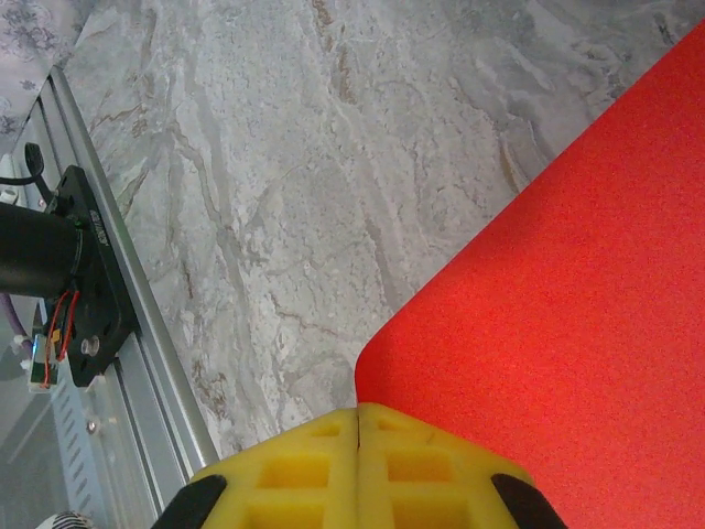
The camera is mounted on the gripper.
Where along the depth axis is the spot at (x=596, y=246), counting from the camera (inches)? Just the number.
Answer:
4.2
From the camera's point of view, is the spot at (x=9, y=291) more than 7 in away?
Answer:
yes
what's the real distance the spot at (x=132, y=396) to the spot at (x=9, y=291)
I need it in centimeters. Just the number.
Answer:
11.9
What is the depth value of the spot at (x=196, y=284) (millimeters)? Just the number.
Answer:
244
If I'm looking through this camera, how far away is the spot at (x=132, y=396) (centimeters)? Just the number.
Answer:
26.1
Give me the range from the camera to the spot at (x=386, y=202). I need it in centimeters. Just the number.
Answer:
17.5
